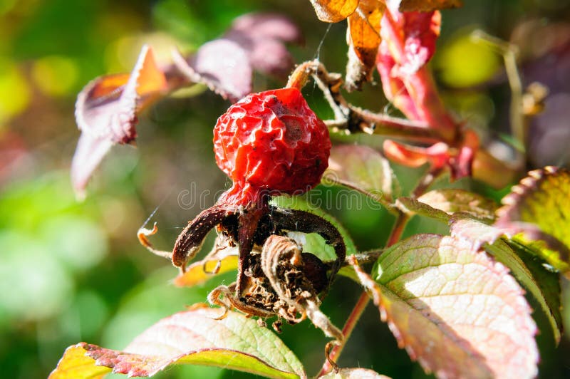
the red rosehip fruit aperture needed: 1.6 cm
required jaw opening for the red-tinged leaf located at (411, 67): 0.9 cm
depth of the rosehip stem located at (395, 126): 13.9 cm
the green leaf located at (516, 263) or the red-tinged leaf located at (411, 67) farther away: the red-tinged leaf
